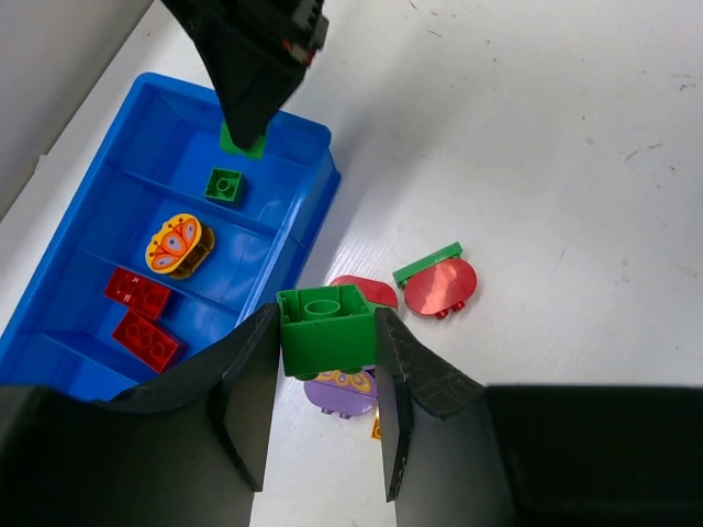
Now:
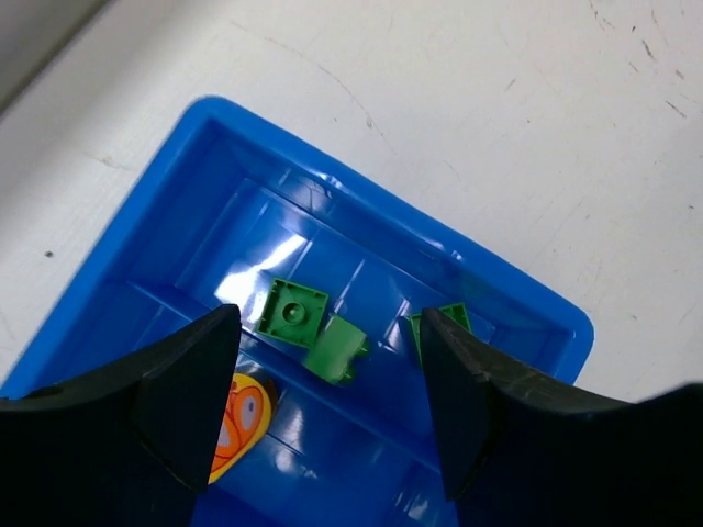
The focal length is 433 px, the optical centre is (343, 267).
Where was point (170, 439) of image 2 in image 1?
on the gripper
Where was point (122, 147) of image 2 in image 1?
hidden
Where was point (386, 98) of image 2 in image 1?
hidden
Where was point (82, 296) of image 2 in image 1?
[97, 169]
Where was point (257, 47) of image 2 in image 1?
[188, 61]
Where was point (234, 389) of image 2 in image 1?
[181, 222]
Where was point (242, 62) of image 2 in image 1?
[181, 70]
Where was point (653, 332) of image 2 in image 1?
[435, 162]
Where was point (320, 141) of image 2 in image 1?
hidden
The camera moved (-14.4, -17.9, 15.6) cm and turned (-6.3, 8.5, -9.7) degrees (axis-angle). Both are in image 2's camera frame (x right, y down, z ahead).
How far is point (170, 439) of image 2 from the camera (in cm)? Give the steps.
Same point in image 1: it moves with the camera, so can't triangulate
Depth by eye ≈ 9.4 cm
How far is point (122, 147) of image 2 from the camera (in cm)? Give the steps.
Same point in image 1: hidden, so can't triangulate
Depth by eye ≈ 26.7 cm
